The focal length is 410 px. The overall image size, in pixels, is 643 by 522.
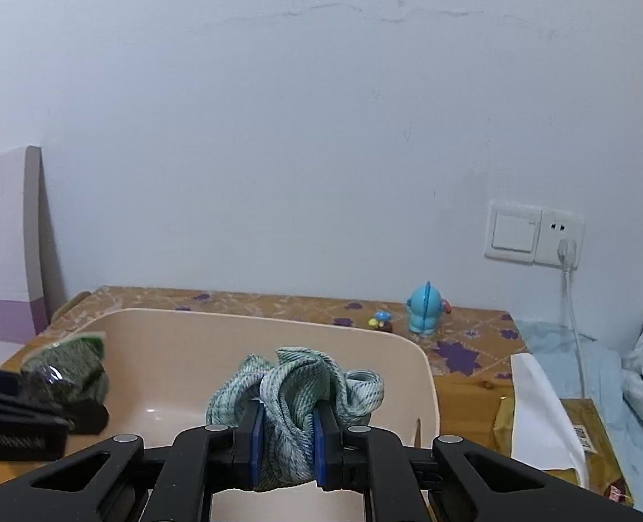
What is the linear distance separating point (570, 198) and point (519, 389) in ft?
1.308

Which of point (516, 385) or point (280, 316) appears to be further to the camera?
point (280, 316)

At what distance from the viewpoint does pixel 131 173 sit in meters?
0.649

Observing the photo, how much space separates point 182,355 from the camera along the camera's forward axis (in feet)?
1.214

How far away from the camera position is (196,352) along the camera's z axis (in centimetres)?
36.7

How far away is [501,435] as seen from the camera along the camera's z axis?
0.303m

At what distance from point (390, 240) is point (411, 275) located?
0.215ft

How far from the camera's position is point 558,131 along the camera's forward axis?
1.787ft

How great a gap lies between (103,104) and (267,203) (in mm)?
341

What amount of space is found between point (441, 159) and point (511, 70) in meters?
0.183

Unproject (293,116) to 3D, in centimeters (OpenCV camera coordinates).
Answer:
(-3.9, -21.6, 59.4)

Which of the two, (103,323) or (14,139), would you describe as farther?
(14,139)

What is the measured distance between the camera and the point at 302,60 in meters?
0.564

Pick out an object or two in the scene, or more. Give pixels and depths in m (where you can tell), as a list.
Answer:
- plugged-in cable (574, 313)
- bunched green-and-white striped cloth (301, 385): 0.123 m
- herb bag (69, 365): 0.195 m
- tub (192, 325): 0.359 m

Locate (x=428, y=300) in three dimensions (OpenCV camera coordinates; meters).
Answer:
(0.144, 0.050, 0.547)

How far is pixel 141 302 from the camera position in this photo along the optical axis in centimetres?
65.2

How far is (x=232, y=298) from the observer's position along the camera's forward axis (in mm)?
669

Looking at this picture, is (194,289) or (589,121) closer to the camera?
(589,121)
